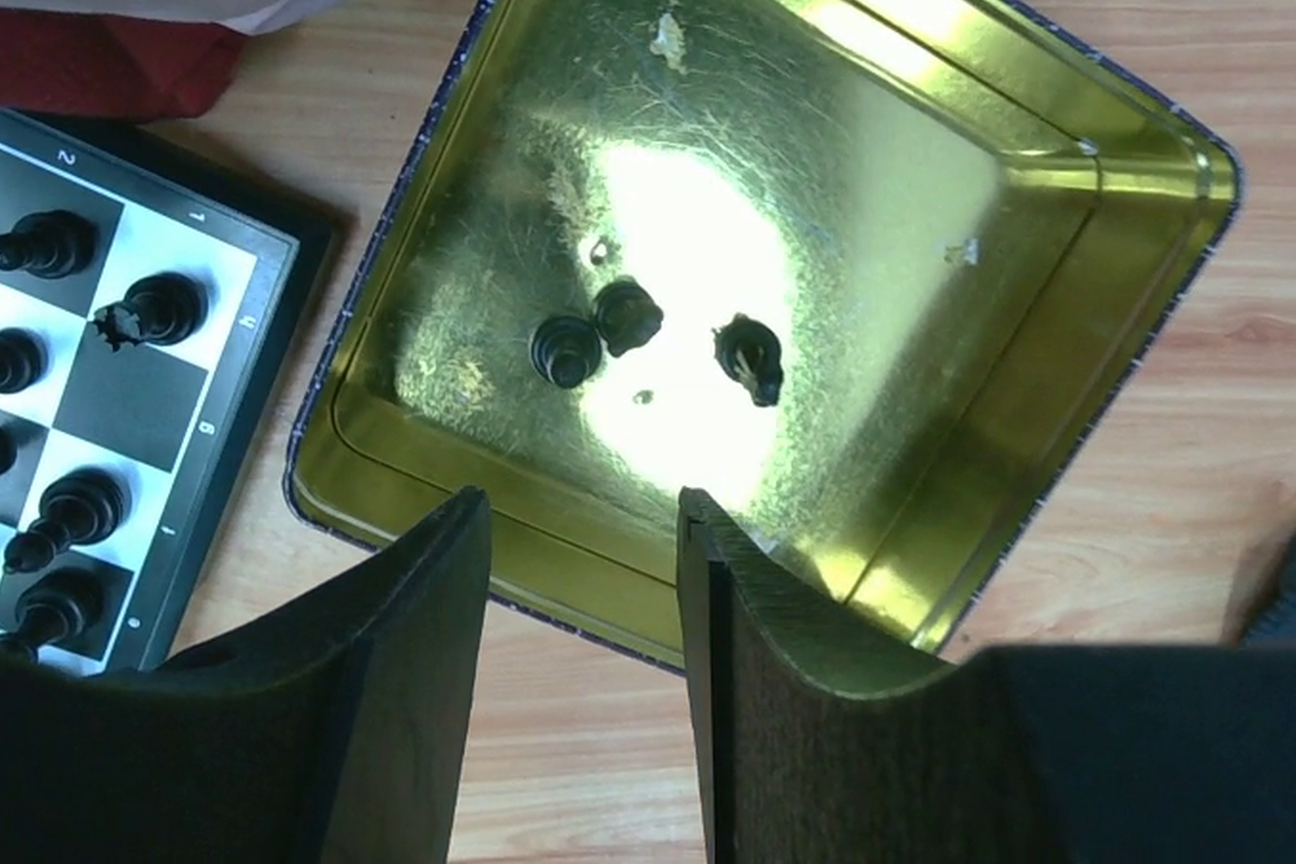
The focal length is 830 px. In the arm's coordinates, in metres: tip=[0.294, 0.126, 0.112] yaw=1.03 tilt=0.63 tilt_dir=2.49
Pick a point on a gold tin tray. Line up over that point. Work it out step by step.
Gold tin tray: pixel (998, 234)
Where the gripper would land: (570, 393)
Error right in the picture: about 0.121 m
Error up in the picture: about 0.046 m
Picture right, in the arm's axes = (cos(yaw), sin(yaw)) = (cos(1.03), sin(1.03)) = (0.515, 0.857)
Picture up, in the arm's axes = (-sin(yaw), cos(yaw)) = (-0.857, 0.515)
Move = error right * picture right + error up * picture up = 0.121 * (0.515, 0.857) + 0.046 * (-0.857, 0.515) = (0.023, 0.127) m
Target = tip + move = (0.294, 0.126) + (0.023, 0.127) = (0.317, 0.253) m
Distance to move = sqrt(0.023^2 + 0.127^2) = 0.129 m
Lined up before the move (within 0.02 m)? 0.129 >= 0.02, so no
